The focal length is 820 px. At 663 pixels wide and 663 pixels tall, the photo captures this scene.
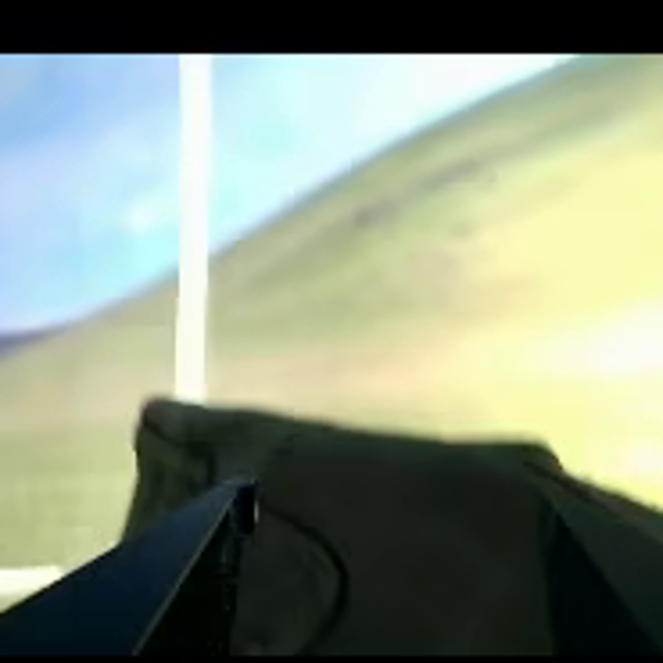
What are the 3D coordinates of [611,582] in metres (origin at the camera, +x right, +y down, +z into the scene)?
(0.042, 0.038, 0.123)

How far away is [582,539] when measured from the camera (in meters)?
0.134

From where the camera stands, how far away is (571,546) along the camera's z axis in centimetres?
13.9

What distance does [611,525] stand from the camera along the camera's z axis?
0.138 meters

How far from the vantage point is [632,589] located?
0.382ft

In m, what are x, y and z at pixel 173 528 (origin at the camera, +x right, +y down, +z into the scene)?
(-0.026, 0.033, 0.135)

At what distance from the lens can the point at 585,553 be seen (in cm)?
13.2

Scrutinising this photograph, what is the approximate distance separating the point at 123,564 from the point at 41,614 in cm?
1.7

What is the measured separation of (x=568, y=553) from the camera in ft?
0.463

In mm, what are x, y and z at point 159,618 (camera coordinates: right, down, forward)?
(-24, 41, 113)

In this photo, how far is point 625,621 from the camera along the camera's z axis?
119mm

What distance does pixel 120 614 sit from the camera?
0.105 meters

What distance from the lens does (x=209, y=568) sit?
0.441 feet
